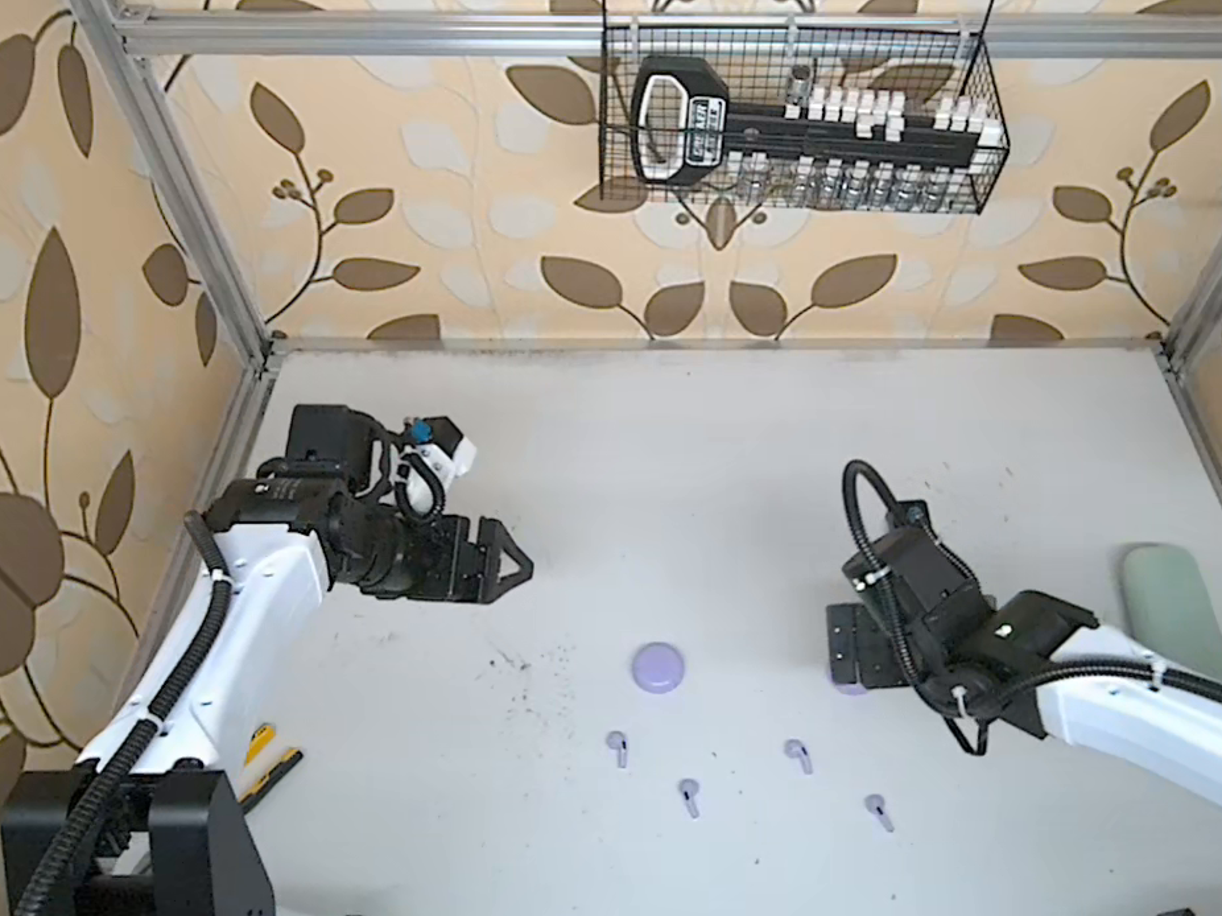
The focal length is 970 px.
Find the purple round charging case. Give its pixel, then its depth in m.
(657, 667), 0.941 m
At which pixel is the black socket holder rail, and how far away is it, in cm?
(689, 126), 85.0 cm
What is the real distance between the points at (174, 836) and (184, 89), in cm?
84.0
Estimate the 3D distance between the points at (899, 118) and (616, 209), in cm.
38.0
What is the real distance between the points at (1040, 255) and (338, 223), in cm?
82.9
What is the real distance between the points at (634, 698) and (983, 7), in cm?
72.5
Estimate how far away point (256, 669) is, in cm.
51.3
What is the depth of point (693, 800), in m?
0.868
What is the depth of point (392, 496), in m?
0.748
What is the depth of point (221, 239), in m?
1.144
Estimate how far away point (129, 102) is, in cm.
97.8
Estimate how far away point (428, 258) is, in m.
1.162
